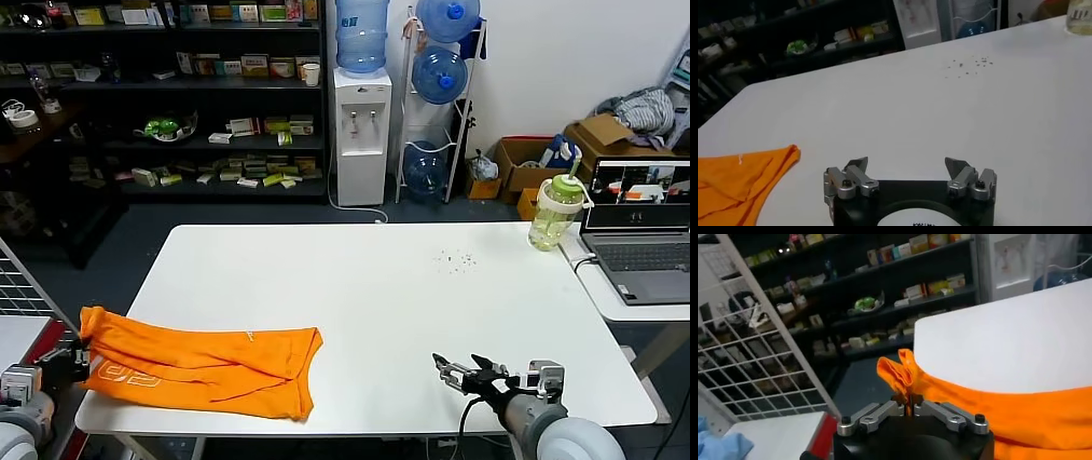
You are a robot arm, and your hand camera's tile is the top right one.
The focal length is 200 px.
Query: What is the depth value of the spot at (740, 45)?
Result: 174.3 cm
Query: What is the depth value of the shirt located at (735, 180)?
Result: 42.6 cm
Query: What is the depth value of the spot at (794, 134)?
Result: 49.7 cm
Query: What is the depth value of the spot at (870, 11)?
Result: 181.2 cm
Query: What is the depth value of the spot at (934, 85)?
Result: 48.3 cm
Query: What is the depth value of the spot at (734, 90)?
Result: 247.5 cm
